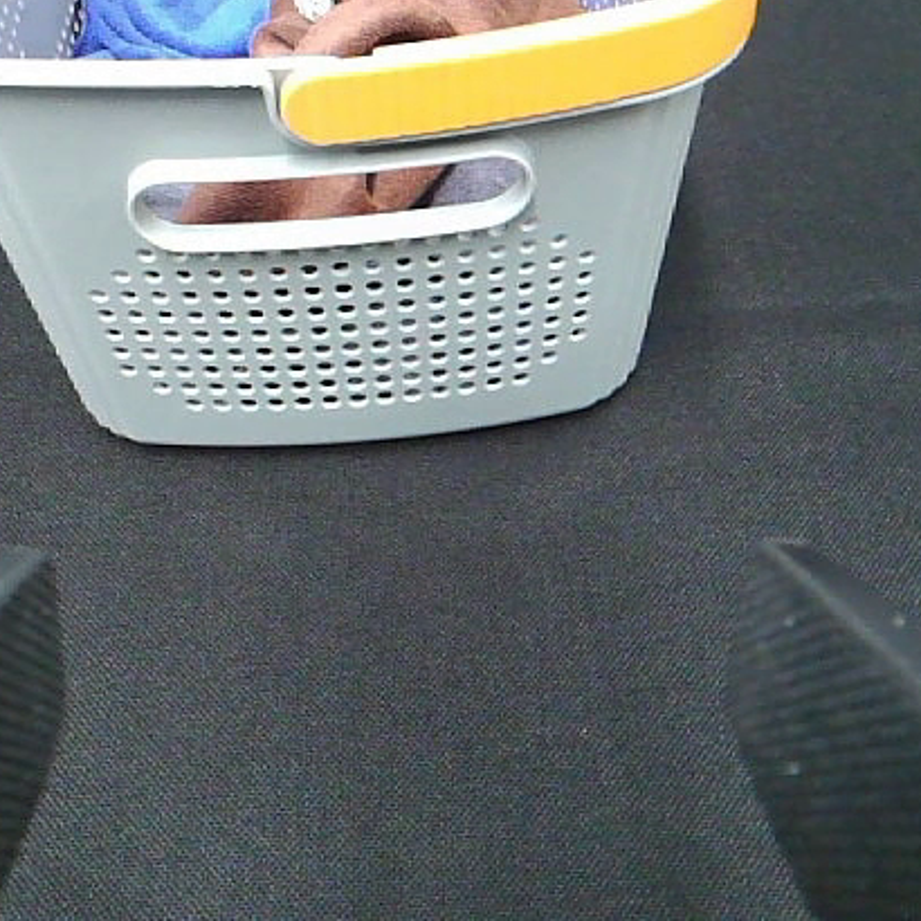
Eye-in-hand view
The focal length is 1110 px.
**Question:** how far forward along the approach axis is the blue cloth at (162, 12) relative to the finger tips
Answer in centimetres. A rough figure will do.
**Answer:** about 43 centimetres

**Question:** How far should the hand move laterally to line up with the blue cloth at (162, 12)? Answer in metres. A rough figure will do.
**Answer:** left 0.10 metres

